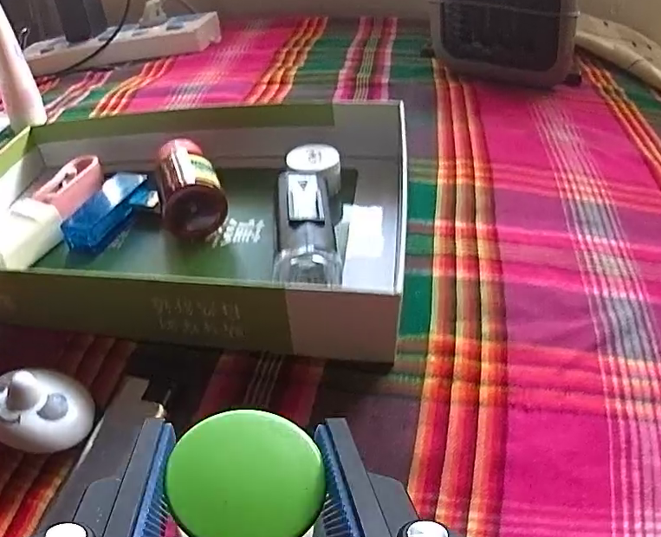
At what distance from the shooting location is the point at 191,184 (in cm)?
23.1

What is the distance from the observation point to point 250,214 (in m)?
0.26

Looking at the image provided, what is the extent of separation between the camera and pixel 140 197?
0.27 m

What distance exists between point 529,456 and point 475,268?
0.09m

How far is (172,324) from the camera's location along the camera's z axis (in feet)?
0.63

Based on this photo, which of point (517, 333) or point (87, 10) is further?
point (87, 10)

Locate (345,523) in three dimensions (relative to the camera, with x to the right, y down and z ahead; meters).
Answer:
(0.004, 0.042, 0.082)

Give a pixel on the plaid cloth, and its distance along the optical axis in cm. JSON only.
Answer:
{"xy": [632, 325], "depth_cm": 19.8}

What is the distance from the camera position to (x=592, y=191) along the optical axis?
273 millimetres

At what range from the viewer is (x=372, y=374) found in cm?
18.7

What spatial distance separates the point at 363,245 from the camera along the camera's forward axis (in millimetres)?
240

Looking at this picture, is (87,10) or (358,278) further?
(87,10)

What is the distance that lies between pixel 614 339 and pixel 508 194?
0.343 feet

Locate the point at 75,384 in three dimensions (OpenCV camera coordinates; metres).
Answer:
(-0.093, 0.042, 0.177)

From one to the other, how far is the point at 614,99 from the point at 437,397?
0.34 metres

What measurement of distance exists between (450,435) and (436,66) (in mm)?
350

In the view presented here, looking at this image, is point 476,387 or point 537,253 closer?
point 476,387

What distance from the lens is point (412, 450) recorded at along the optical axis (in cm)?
16.3
